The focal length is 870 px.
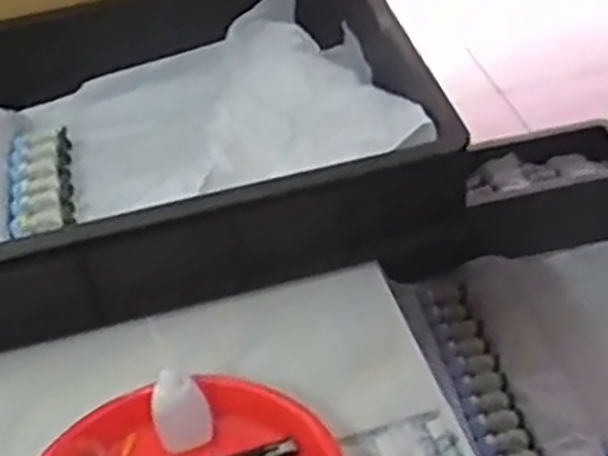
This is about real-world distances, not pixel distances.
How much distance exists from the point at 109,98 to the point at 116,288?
0.304m

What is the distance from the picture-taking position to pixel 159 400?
0.677 m

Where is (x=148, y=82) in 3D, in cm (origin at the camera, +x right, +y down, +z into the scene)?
(-17.7, -16.6, 100.2)

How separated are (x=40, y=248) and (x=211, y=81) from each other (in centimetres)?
30.6

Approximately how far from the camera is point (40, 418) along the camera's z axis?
0.750 m

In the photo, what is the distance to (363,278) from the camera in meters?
0.807

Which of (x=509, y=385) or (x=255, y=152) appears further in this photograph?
(x=509, y=385)

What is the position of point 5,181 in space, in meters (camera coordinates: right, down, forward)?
(-0.317, -0.049, 0.939)

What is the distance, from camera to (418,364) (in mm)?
735

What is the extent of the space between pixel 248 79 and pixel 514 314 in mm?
423

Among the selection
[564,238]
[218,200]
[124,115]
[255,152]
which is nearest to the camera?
[218,200]

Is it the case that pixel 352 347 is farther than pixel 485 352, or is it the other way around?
pixel 485 352

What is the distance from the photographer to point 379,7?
0.943 m

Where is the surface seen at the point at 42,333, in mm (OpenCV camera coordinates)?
(-236, 96, 796)

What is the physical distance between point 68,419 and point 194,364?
115 millimetres

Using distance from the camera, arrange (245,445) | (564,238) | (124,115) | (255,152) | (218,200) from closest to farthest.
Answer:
(245,445) → (218,200) → (255,152) → (124,115) → (564,238)

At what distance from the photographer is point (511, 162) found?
1.548m

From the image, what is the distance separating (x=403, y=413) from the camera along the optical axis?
703 millimetres

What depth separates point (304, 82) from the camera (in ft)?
3.066

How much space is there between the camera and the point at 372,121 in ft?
2.776

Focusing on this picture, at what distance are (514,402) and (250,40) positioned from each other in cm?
51.0

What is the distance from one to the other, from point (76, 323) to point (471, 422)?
45.4 centimetres

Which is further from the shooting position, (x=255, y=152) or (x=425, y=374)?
(x=255, y=152)
